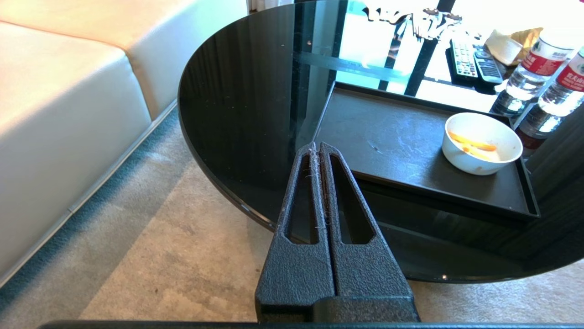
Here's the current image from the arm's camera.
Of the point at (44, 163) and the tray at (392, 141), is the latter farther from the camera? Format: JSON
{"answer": false}
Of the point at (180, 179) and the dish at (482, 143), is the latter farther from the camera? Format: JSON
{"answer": false}
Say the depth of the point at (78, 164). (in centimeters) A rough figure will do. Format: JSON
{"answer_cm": 76}
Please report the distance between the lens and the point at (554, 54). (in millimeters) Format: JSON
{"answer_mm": 576}
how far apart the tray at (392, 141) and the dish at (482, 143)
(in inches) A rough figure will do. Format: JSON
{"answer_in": 6}
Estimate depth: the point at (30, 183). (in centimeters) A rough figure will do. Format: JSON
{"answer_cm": 65}
